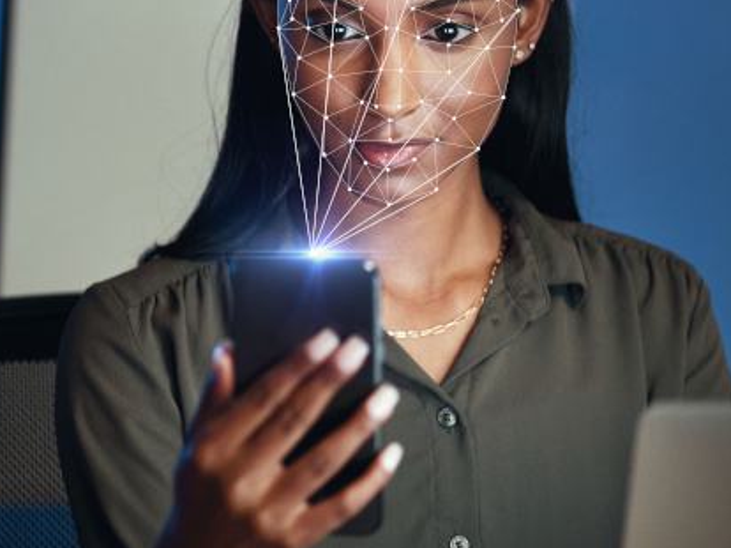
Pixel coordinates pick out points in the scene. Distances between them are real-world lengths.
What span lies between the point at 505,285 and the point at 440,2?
10.6 inches

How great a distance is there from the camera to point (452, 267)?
1464 mm

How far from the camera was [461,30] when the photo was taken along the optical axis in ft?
4.22

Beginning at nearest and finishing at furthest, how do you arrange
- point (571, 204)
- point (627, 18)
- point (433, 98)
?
point (433, 98), point (571, 204), point (627, 18)

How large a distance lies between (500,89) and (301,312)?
0.48 m

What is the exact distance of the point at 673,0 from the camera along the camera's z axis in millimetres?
4328

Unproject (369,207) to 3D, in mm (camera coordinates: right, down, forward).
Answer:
(3, -50, 1391)

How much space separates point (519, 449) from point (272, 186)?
0.28 metres

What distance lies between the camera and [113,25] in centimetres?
237

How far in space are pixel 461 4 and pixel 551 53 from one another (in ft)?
0.78

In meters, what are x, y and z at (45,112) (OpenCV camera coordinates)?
(-0.42, -0.21, 2.39)

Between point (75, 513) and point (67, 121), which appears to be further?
point (67, 121)

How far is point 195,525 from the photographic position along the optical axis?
37.1 inches

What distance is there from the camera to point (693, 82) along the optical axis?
4358 millimetres

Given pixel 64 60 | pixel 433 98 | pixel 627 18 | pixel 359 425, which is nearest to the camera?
pixel 359 425

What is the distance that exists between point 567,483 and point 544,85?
0.33 meters

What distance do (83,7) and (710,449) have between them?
1.73m

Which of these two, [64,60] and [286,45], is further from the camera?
[64,60]

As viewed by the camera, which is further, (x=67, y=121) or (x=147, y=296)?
(x=67, y=121)

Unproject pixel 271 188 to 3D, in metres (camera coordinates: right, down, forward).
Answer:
(-0.07, -0.07, 1.43)

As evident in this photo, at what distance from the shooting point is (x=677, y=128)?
437 cm

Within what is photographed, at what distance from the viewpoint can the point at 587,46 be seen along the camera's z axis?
426 centimetres

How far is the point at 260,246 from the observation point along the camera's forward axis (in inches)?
56.1
